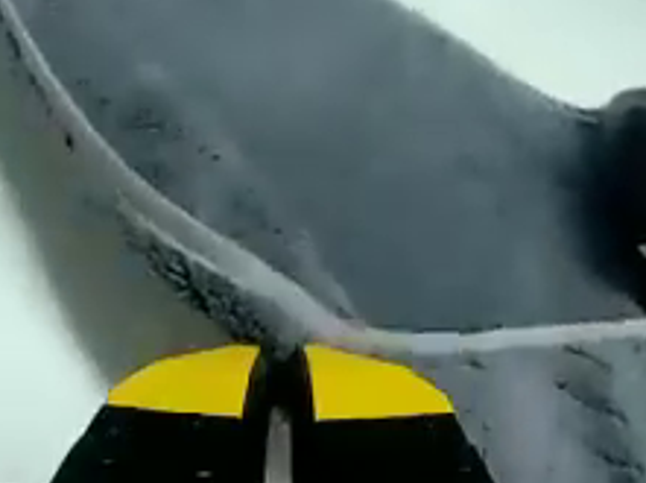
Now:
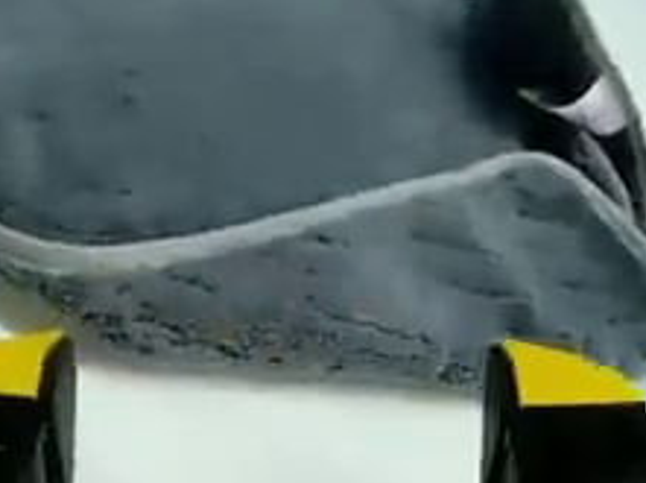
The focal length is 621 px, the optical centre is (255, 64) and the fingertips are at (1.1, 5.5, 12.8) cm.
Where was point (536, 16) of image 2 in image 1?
out of view
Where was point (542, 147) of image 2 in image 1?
out of view
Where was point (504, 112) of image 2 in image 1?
[619, 261]
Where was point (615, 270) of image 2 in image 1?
out of view
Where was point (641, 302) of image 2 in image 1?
out of view
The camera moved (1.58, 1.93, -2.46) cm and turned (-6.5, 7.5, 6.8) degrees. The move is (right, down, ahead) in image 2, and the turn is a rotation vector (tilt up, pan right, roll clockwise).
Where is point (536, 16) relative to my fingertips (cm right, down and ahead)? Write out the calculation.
Match in image 1: out of view, so can't triangulate
Depth ≈ 26.1 cm
Right of the camera ≈ 12.7 cm
Down from the camera ≈ -2.2 cm
From the fingertips = (right, down, depth) - fingertips = (12.7, -2.2, 26.1) - (1.1, 5.5, 12.8) = (11.6, -7.7, 13.3) cm
Between the fingers? no
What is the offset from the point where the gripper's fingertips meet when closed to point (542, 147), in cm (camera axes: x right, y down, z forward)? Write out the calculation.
Match in image 1: out of view, so can't triangulate
Depth ≈ 25.8 cm
Right of the camera ≈ 13.0 cm
Down from the camera ≈ 3.8 cm
From the fingertips = (right, down, depth) - fingertips = (13.0, 3.8, 25.8) - (1.1, 5.5, 12.8) = (11.9, -1.7, 13.0) cm
Between the fingers? no
